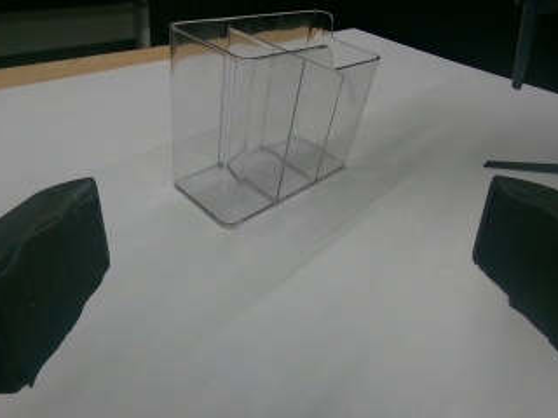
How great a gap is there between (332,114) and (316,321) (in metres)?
0.131

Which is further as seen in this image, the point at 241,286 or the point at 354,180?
the point at 354,180

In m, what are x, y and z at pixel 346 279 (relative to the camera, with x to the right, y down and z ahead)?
(0.037, 0.039, 0.212)

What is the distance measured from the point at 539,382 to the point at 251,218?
0.555 ft

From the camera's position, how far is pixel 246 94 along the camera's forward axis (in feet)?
0.592

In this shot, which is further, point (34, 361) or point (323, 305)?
point (323, 305)

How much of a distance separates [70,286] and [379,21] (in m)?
1.117

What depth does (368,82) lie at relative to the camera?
0.259 metres

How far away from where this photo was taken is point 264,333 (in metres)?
0.178

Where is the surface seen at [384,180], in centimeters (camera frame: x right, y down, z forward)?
(8.3, -2.3, 30.0)

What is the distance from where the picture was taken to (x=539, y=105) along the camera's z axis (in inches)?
19.44

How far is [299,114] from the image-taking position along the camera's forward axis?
0.717 ft

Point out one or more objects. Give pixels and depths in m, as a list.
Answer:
- organizer [271,114]: 0.199 m

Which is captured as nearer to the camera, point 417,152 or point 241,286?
point 241,286

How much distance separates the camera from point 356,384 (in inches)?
6.50

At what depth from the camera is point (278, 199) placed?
25.3 cm

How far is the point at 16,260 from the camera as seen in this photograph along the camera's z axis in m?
0.057

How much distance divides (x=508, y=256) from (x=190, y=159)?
185 mm
